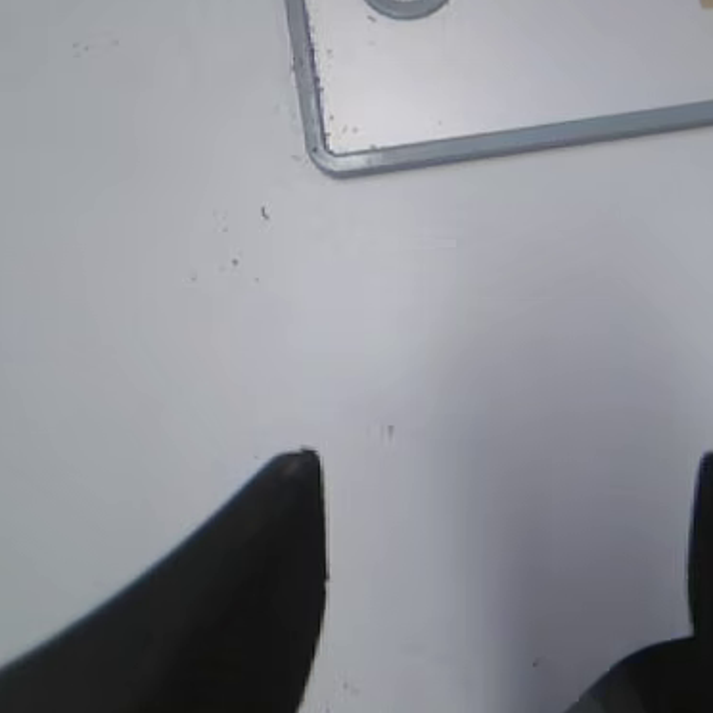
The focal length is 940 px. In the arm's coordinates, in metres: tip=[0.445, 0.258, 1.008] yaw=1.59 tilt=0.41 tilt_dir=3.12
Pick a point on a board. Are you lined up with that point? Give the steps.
Board: at (505, 75)
Going straight down, the gripper lands at: (485, 393)
Error right in the picture ≈ 0.005 m
Error up in the picture ≈ 0.123 m
Picture right, in the arm's axes = (cos(yaw), sin(yaw)) = (cos(1.59), sin(1.59)) = (-0.019, 1.000)
Picture up, in the arm's axes = (-sin(yaw), cos(yaw)) = (-1.000, -0.019)
Move = error right · picture right + error up · picture up = 0.005 · (-0.019, 1.000) + 0.123 · (-1.000, -0.019) = (-0.123, 0.003) m
Target = tip + move = (0.445, 0.258) + (-0.123, 0.003) = (0.322, 0.261) m
Distance to move = √((-0.123)² + 0.003²) = 0.123 m
Lined up (within 0.02 m)? 0.123 ≥ 0.02, so no
